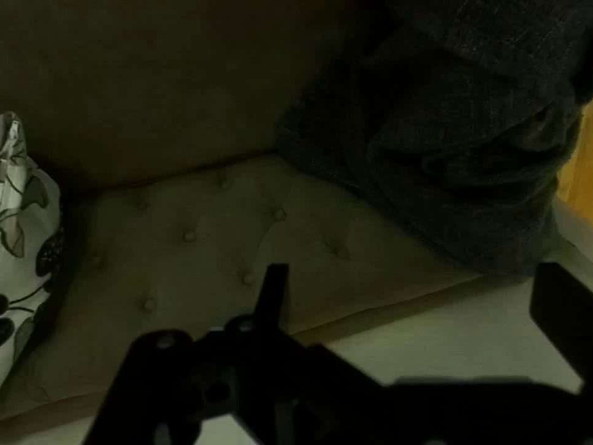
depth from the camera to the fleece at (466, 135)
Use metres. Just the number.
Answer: 0.581
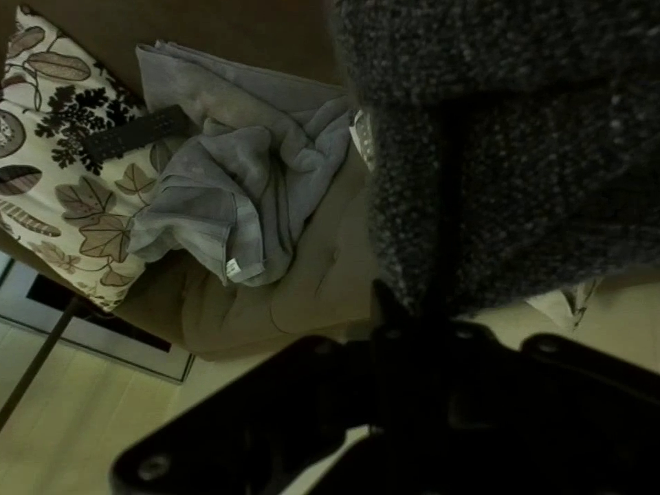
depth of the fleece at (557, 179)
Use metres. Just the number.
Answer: 0.116
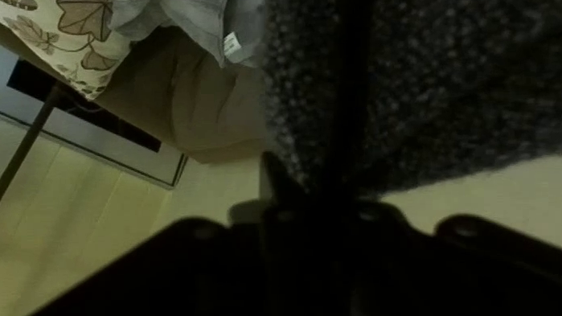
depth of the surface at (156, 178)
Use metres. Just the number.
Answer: 1.391
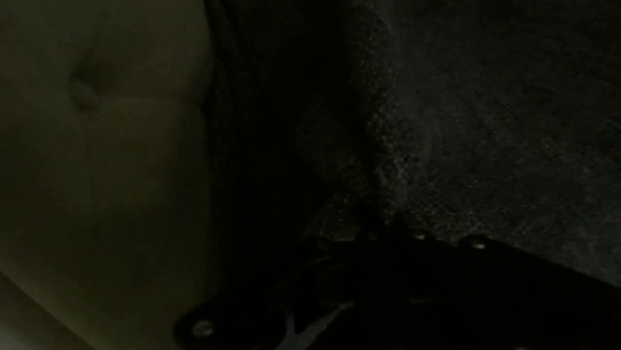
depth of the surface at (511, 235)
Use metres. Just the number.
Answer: 0.204
